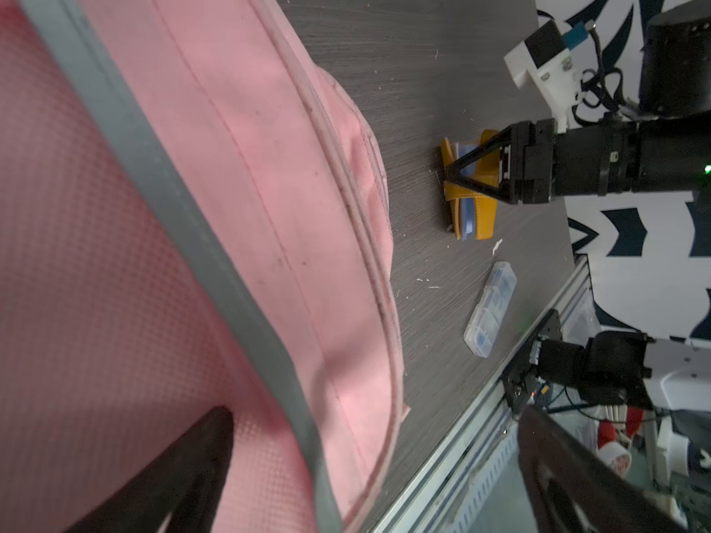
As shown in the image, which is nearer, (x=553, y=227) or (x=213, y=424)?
(x=213, y=424)

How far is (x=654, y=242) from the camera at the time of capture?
21.47 inches

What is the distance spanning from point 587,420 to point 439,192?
0.631 m

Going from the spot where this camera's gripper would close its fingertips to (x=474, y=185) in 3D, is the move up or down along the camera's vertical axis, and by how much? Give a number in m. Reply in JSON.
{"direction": "up", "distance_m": 0.121}

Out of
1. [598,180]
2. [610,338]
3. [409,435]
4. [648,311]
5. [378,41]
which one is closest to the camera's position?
[598,180]

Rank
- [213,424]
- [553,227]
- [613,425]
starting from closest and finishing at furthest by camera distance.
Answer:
[213,424]
[553,227]
[613,425]

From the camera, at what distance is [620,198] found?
1.832 feet

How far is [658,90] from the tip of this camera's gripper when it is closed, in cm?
26.2

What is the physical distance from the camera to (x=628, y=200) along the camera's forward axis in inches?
21.71

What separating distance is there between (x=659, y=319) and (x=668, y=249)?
0.486ft

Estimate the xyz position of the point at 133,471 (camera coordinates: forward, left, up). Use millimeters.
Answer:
(100, 69, -60)

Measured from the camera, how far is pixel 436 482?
0.343m

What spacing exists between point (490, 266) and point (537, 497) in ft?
1.181

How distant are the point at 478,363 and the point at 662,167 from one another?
0.907 feet

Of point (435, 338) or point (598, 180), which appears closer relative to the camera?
point (598, 180)

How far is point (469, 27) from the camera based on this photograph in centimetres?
38.0

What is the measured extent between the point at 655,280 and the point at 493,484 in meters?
0.508

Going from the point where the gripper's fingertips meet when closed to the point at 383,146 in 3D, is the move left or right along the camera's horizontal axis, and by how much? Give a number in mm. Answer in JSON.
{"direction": "right", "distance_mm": 25}

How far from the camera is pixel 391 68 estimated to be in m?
0.297

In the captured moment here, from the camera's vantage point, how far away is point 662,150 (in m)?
0.198

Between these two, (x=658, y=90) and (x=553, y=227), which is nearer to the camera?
(x=658, y=90)

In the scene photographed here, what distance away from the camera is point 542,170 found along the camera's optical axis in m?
0.235

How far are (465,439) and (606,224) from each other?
527 millimetres

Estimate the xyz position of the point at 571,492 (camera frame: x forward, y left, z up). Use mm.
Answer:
(72, -53, -51)

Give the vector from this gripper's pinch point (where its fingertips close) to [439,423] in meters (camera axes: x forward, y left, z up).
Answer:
(0.252, -0.094, -0.122)

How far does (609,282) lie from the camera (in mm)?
629

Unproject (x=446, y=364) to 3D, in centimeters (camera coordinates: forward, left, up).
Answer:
(35.4, -10.9, -10.8)
